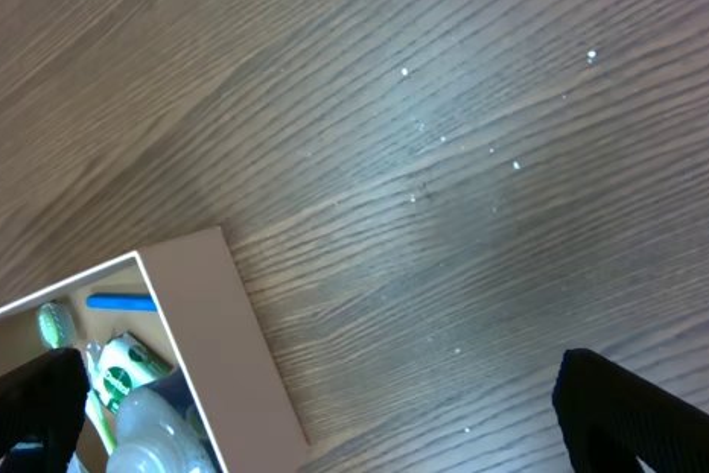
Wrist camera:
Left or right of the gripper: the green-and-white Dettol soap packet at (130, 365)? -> Left.
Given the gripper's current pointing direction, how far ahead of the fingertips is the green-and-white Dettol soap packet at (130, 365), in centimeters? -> Approximately 22.7 cm.
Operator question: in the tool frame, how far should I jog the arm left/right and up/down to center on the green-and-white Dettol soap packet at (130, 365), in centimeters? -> 14.8 cm left, then 21.3 cm down.
